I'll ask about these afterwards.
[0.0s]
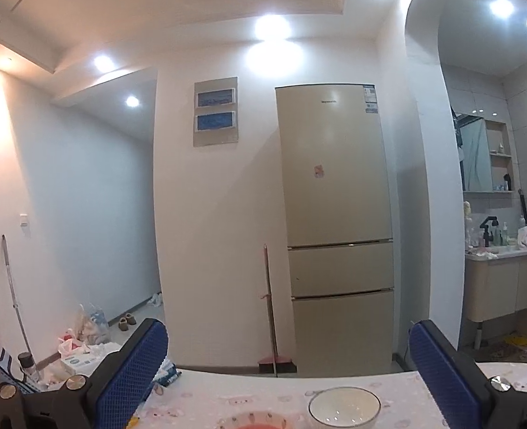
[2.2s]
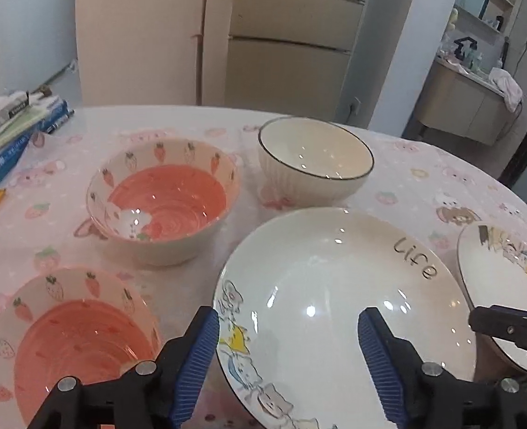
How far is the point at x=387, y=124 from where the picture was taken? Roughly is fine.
1.4m.
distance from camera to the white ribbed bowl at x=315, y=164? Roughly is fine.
0.3m.
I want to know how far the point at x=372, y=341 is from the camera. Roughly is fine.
0.1m.
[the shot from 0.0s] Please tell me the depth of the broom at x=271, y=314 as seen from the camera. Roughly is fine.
1.6m.
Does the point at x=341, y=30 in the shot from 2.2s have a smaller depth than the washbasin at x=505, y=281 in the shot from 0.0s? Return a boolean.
True
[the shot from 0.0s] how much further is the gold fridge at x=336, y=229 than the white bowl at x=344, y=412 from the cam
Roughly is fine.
0.9m.
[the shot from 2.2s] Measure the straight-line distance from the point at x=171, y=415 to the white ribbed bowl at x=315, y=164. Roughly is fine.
0.3m.
